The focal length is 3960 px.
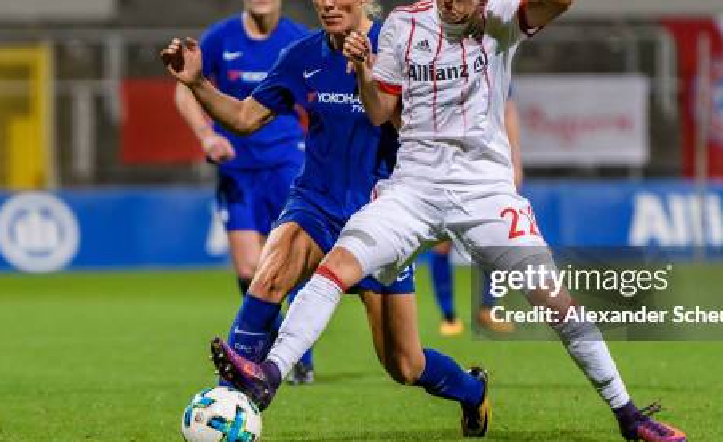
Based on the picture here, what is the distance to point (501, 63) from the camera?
15.0 metres

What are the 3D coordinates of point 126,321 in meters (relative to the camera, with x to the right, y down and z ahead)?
(-1.90, 0.81, 32.05)

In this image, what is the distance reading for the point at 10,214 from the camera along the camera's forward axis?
43.8m

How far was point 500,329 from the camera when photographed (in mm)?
17250

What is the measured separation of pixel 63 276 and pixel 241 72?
22152mm

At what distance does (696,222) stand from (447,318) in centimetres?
1685

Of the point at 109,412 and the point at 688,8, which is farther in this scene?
the point at 688,8

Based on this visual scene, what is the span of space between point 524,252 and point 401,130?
78 centimetres

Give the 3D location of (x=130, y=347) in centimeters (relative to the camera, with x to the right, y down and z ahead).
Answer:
(-159, 86, 2714)

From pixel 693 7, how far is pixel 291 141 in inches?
1288

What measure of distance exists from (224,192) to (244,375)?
8.05 meters

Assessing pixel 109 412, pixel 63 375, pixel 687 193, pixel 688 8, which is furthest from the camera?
pixel 688 8

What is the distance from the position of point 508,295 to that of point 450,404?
4.06 m

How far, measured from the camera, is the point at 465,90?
1491cm

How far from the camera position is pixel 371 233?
1466 centimetres

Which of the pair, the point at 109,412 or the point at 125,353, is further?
the point at 125,353

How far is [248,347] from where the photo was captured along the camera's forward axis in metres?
15.9

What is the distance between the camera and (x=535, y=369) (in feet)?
76.1

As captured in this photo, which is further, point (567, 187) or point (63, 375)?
point (567, 187)

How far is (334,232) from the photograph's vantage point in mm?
16111

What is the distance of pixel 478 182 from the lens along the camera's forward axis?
588 inches

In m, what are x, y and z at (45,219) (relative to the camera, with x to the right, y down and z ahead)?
(-3.53, -0.02, 44.27)

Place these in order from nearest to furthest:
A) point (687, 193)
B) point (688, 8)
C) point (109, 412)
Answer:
point (109, 412), point (687, 193), point (688, 8)
